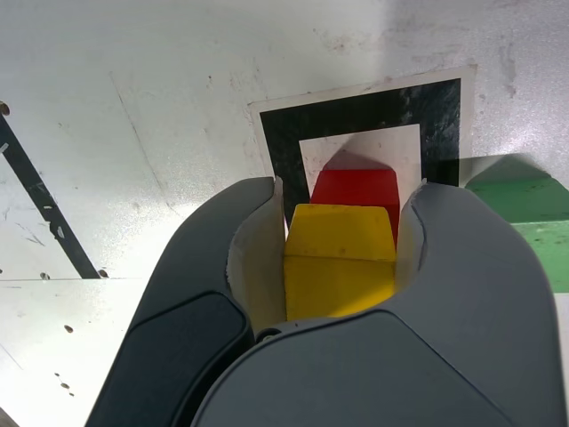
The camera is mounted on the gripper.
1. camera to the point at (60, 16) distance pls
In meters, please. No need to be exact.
approx. 0.18 meters
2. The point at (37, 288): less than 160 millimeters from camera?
no
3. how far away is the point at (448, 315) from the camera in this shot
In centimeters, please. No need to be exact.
approx. 6 centimeters
